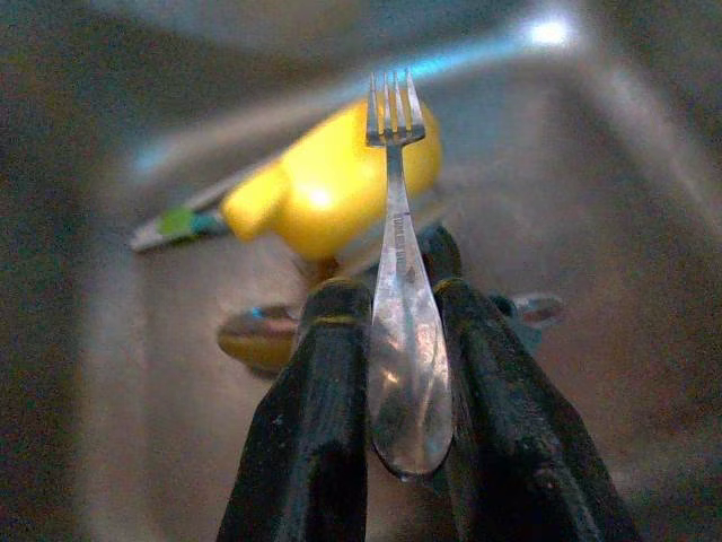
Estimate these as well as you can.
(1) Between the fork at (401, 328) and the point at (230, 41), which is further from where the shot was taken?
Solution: the point at (230, 41)
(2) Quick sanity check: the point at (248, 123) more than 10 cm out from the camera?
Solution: yes
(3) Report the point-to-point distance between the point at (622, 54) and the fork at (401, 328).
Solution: about 28.4 cm
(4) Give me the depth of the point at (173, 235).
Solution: about 29.6 cm
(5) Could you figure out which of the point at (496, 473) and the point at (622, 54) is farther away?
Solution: the point at (622, 54)
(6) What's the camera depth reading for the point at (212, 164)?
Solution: about 31.1 cm
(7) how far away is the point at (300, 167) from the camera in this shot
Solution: about 19.9 cm
